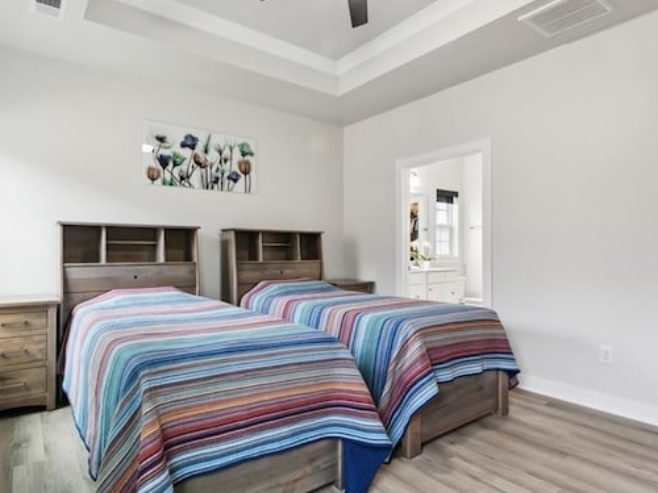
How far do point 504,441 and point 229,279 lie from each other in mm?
2653

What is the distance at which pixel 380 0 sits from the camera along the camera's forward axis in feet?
10.7

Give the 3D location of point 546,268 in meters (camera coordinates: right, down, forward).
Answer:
(1.69, 0.18, 3.46)

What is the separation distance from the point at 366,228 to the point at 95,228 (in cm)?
288

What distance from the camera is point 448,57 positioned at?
3476 mm

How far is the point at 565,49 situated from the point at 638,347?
2.21 m

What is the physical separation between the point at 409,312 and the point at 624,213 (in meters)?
1.67

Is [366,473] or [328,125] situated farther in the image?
[328,125]

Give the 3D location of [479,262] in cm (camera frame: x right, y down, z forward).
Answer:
(267, 29, 784)

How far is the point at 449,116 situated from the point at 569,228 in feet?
4.96

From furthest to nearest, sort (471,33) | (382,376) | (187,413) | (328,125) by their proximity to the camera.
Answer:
(328,125) > (471,33) > (382,376) > (187,413)

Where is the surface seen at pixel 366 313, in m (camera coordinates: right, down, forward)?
(0.23, 0.43, 2.72)

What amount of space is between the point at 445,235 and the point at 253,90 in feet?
15.0

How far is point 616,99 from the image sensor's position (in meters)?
3.11

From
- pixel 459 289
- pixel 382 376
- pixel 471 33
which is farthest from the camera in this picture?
pixel 459 289

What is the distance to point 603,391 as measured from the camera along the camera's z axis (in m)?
3.12

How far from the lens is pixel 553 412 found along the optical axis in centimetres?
305

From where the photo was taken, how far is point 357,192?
5.18 m

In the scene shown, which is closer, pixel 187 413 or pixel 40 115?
pixel 187 413

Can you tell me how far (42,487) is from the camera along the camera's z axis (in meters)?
1.87

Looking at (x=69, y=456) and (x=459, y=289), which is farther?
(x=459, y=289)

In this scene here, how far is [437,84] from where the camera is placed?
158 inches

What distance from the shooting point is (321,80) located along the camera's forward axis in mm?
4167
